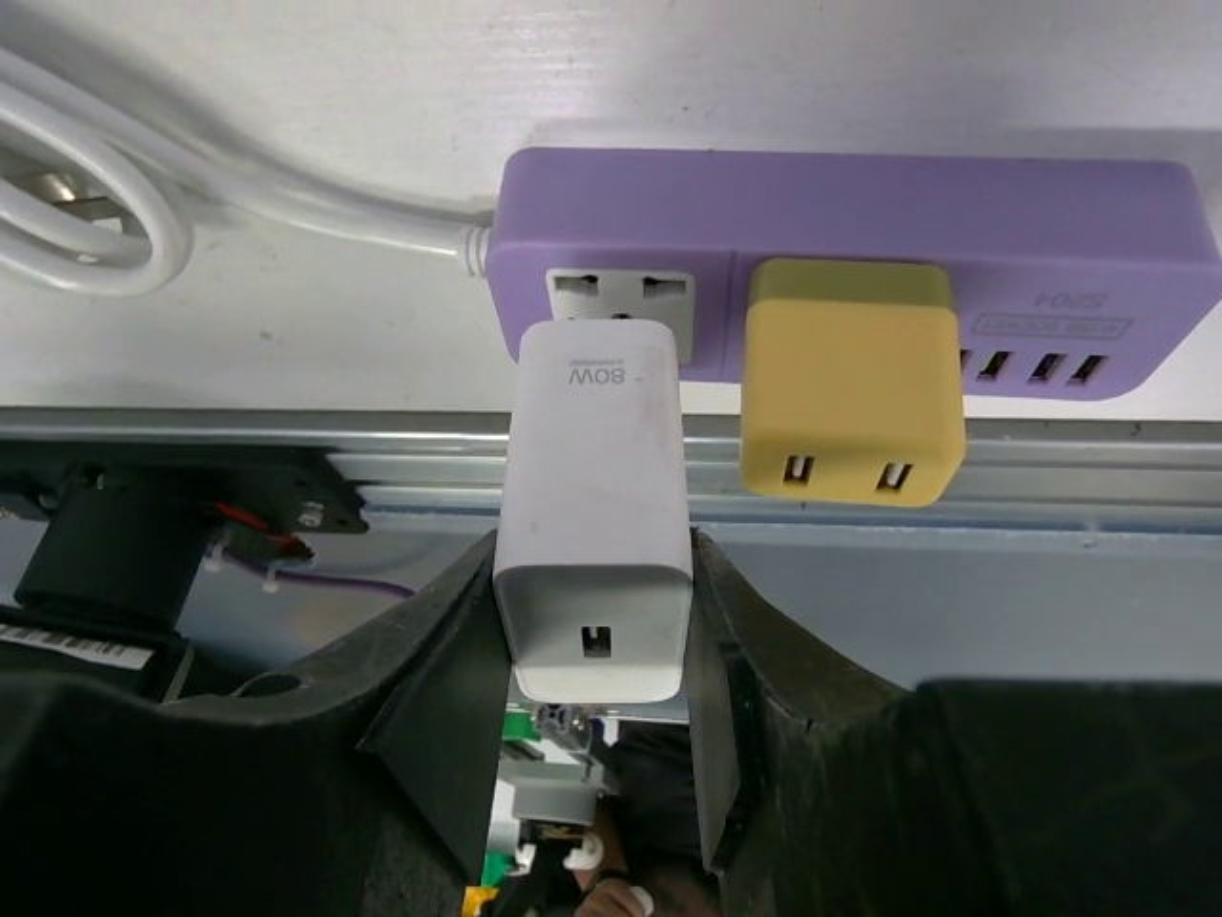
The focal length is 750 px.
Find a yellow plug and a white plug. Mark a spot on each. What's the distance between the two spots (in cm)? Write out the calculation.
Yellow plug: at (852, 383), depth ≈ 13.9 cm
White plug: at (596, 480), depth ≈ 12.5 cm
Offset across the image ≈ 5.0 cm
Depth offset = 13.9 - 12.5 = 1.4 cm
Straight-line distance = √(offset across the image² + depth offset²) = √(5.0² + 1.4²) = 5.2 cm
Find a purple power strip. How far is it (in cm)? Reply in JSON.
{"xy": [841, 211], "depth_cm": 16.0}
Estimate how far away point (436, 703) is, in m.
0.085
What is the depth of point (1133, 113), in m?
0.153
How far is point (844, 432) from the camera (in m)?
0.134
